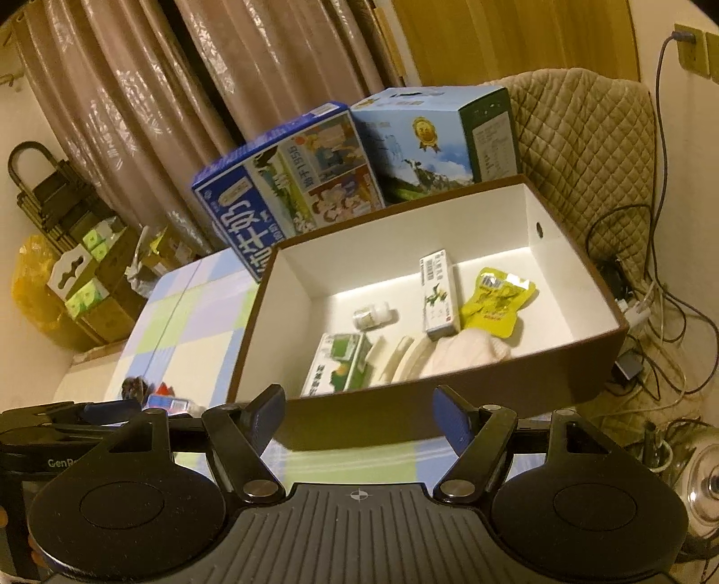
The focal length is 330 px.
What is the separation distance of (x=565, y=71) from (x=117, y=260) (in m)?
1.613

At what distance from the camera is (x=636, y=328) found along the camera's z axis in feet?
1.506

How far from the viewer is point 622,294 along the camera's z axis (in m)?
0.631

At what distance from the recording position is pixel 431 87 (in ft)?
1.493

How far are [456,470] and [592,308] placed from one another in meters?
0.270

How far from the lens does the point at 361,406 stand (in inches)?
10.33

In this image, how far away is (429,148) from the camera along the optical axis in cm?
44.3

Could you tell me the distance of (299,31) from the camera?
1012 mm

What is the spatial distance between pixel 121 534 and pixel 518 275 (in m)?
0.456

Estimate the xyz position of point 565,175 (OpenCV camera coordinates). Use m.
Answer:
(0.400, -0.264, 0.525)

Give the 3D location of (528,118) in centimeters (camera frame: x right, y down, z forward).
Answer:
(30.4, -34.7, 47.6)

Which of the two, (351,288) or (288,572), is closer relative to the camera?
(288,572)

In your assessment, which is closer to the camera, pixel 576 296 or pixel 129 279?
pixel 576 296

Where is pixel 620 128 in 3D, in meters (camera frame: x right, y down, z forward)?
(0.509, -0.357, 0.432)

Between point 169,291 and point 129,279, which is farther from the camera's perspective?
point 129,279

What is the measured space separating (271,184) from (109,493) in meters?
0.519

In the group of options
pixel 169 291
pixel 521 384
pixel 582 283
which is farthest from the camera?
pixel 169 291

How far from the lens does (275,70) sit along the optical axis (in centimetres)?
111.3

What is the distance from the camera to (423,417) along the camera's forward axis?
277 millimetres

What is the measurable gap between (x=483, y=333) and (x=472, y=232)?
16.5cm

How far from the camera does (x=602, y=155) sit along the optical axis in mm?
484

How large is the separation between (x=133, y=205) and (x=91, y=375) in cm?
98.7

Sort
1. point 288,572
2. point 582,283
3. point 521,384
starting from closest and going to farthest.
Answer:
1. point 288,572
2. point 521,384
3. point 582,283
